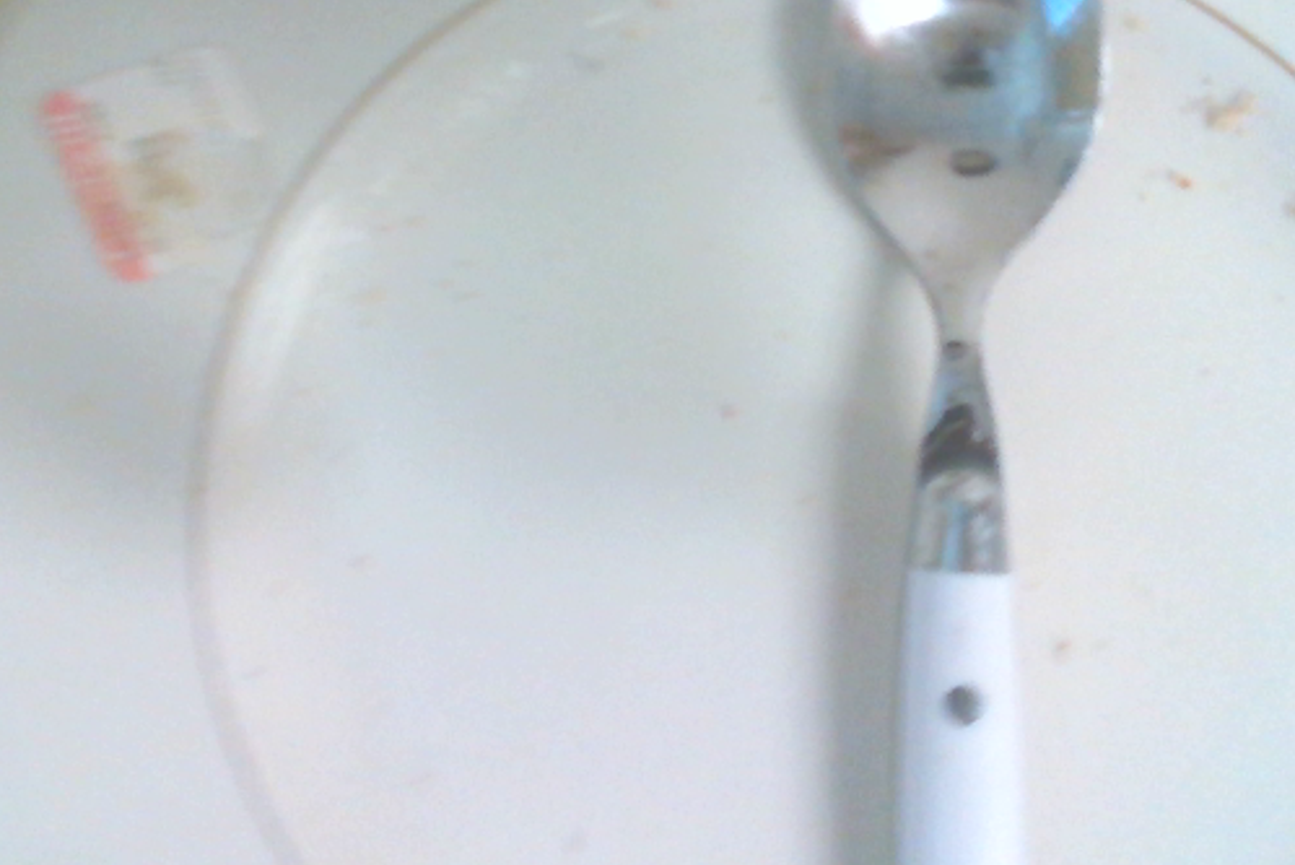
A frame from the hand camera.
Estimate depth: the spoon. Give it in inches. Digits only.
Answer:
8.4
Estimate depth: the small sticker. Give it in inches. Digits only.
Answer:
8.6
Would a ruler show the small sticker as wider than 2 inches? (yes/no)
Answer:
no
